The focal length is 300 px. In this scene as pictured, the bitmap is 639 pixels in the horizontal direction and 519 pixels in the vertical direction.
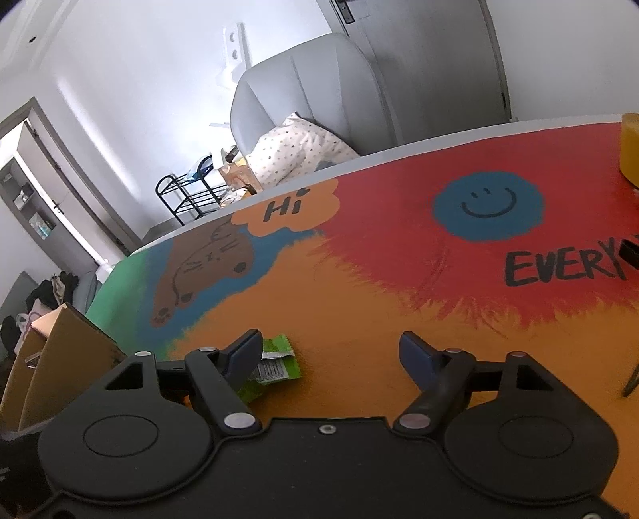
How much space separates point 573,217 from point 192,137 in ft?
7.489

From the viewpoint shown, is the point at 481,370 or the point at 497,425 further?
the point at 481,370

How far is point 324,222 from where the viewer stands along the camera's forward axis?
0.292 meters

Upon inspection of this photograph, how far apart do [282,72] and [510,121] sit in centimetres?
148.9

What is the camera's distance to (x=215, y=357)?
10.0 centimetres

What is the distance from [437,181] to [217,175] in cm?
189.7

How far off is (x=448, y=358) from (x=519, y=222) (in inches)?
6.05

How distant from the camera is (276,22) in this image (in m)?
1.272

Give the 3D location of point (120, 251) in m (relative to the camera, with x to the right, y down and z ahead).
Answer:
(-2.242, -0.127, 2.642)

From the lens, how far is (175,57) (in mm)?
1424

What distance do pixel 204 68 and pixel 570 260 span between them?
2074 mm

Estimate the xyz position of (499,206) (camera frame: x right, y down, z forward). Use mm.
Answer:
(138, -46, 210)

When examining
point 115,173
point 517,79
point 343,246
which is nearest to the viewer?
point 343,246

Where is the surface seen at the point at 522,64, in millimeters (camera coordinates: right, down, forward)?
(954, -983, 980)

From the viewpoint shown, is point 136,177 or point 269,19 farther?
point 136,177

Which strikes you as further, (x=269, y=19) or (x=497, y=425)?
(x=269, y=19)

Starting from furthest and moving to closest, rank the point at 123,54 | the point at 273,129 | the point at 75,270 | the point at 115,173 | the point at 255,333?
the point at 75,270 → the point at 115,173 → the point at 123,54 → the point at 273,129 → the point at 255,333

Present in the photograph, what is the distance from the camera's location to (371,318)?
194mm

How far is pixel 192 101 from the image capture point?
66.00 inches

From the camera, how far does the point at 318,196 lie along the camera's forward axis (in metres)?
0.332

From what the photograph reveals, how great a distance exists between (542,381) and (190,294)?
12.78 inches

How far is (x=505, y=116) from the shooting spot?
1461mm

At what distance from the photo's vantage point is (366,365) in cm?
17.2
